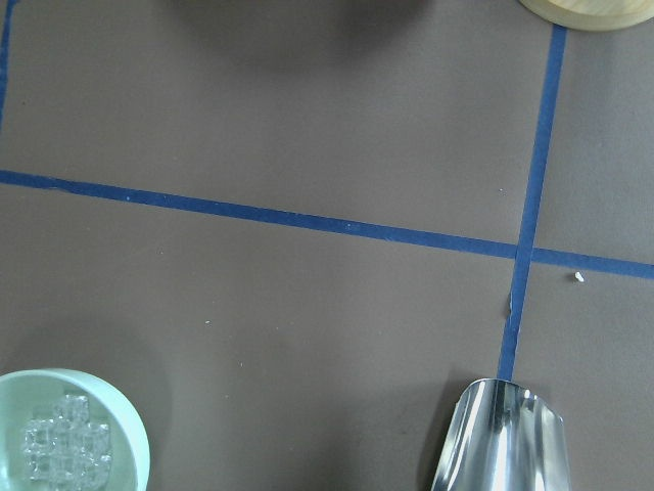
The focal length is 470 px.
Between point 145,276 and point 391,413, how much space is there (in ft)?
0.68

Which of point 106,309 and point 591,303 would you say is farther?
point 106,309

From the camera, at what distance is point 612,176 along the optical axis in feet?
1.07

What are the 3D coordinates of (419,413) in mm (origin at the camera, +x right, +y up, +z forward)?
(65, -120, 334)

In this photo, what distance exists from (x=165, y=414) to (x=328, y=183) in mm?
209

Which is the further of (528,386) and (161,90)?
(161,90)

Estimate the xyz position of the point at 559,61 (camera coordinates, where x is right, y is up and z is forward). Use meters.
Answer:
(0.161, 0.127, 0.328)

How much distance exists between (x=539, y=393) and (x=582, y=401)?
0.03 metres

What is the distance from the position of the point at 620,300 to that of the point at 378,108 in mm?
214

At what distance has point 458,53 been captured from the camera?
334 millimetres

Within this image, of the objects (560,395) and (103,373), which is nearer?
(560,395)

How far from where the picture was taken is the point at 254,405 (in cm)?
34.4

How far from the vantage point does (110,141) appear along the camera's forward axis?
354 mm

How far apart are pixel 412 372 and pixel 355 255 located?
3.64 inches

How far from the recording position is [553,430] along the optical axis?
1.039 ft

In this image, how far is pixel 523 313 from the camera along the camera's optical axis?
0.33 metres

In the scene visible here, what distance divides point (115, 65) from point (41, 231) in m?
0.14

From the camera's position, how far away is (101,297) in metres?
0.35

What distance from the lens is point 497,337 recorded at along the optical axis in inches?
13.00

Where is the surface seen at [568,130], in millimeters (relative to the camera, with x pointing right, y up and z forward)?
(167, 79, 327)

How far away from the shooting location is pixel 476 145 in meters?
0.33
